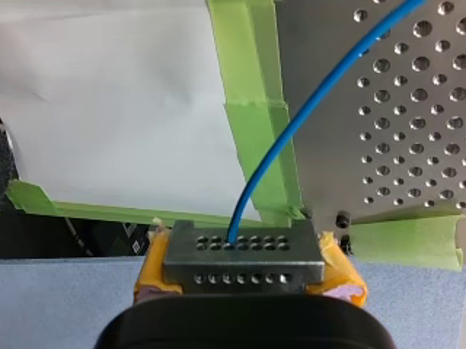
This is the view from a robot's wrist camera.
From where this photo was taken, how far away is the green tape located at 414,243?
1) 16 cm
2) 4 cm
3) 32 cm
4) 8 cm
3
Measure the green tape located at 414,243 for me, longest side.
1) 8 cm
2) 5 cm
1
